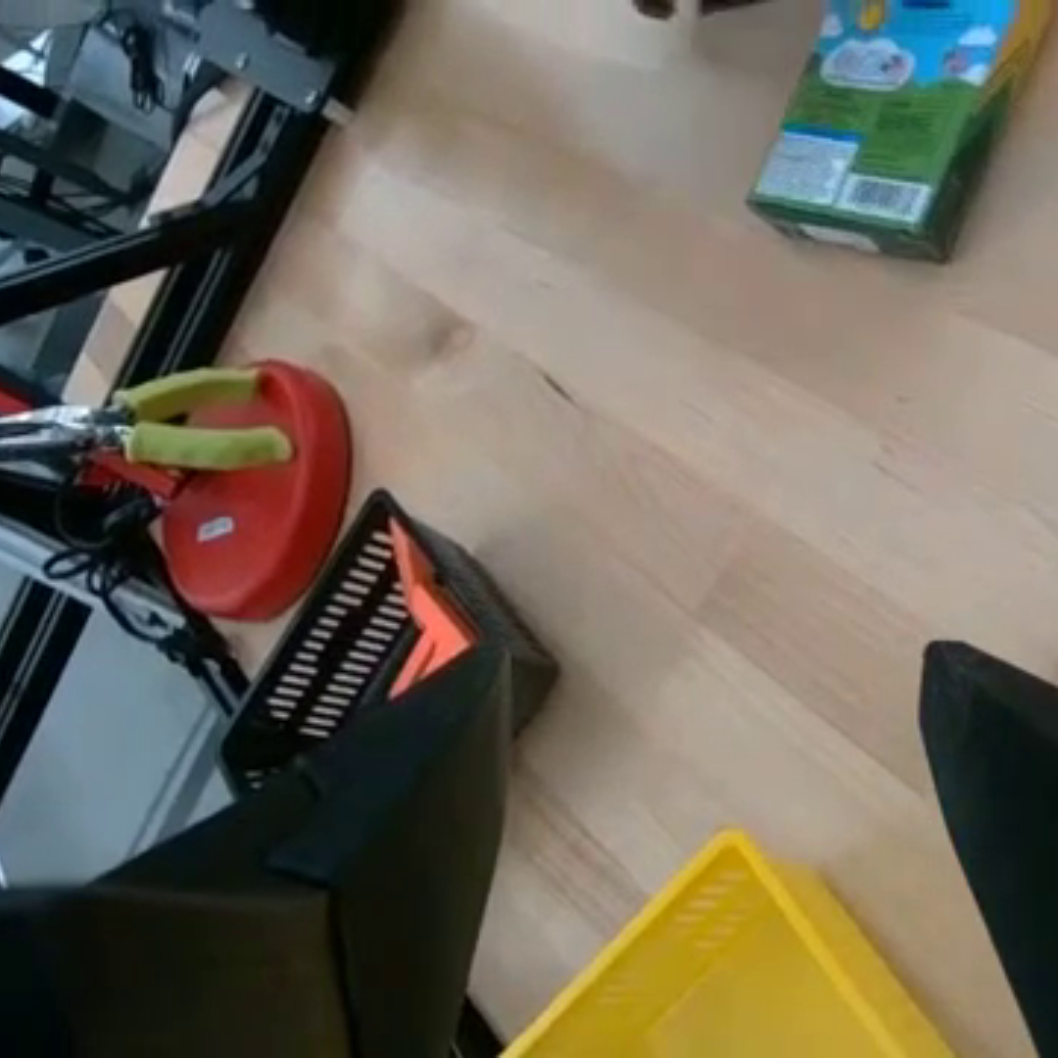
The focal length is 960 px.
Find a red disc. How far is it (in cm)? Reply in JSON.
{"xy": [254, 518], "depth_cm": 50.6}
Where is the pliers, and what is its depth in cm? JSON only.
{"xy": [72, 430], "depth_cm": 45.3}
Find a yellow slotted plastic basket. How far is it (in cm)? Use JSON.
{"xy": [739, 974], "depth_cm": 31.8}
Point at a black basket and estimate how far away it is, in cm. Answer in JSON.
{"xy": [327, 677], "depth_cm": 44.3}
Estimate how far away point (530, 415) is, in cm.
43.7
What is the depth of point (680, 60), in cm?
42.7
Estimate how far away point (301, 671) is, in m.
0.44
